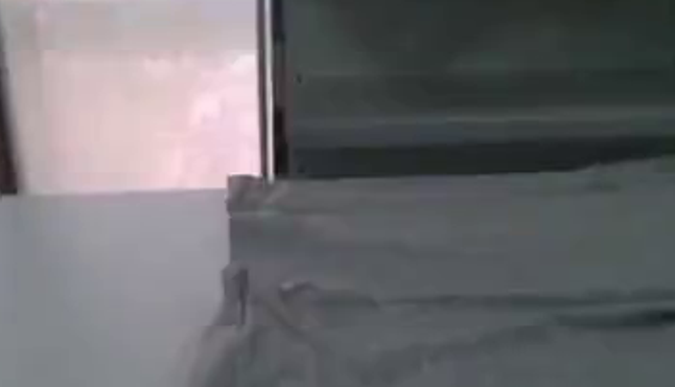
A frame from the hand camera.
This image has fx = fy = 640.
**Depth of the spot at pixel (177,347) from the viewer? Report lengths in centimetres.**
It's roughly 27.2 cm from the lens.

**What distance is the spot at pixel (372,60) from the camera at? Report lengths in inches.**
I'd estimate 54.1 in.

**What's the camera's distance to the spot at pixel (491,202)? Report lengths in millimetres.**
The camera is 465 mm from the spot at pixel (491,202).

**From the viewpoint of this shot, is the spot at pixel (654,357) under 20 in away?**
yes

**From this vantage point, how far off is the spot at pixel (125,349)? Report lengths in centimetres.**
Estimated at 27.0 cm.

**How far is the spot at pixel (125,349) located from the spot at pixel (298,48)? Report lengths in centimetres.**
Roughly 114.0 cm in a straight line.

